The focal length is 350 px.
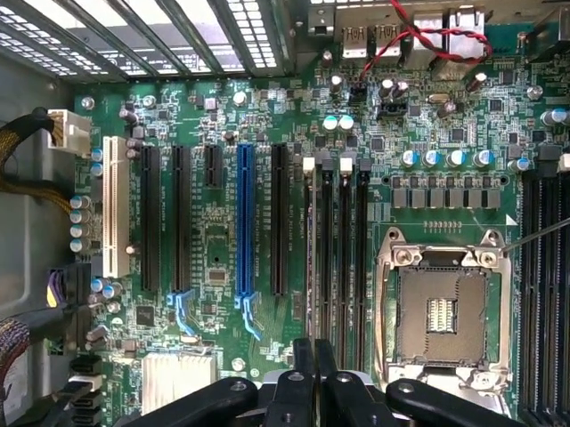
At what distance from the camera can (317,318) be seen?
211 millimetres

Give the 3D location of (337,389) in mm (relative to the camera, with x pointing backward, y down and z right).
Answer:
(-94, 46, 14)

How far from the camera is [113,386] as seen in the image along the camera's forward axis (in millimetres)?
228

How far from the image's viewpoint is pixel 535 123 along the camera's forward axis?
19.9 cm

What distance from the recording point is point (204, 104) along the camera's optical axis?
21.9 centimetres

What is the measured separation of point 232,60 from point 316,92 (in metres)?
0.053

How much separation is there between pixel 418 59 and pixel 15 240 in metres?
0.246

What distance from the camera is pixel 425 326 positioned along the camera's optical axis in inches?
8.12

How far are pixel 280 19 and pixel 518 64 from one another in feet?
0.471

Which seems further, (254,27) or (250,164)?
(250,164)

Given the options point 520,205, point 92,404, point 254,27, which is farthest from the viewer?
point 92,404

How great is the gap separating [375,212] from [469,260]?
6.1 cm

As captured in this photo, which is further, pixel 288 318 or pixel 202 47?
pixel 288 318

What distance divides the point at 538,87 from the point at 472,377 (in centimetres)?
17.1

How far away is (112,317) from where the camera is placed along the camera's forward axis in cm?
22.8

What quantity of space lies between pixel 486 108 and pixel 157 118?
200 millimetres

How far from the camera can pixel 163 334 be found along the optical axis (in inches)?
8.85

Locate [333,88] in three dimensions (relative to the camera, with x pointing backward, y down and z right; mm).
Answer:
(-205, -76, 29)

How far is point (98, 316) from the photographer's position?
0.228m

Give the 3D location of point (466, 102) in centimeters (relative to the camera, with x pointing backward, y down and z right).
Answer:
(-20.3, -6.7, 10.6)

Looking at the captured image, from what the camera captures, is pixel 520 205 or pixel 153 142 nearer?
pixel 520 205

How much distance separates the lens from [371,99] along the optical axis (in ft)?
0.685

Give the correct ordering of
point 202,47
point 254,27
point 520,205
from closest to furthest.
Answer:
point 254,27 → point 202,47 → point 520,205
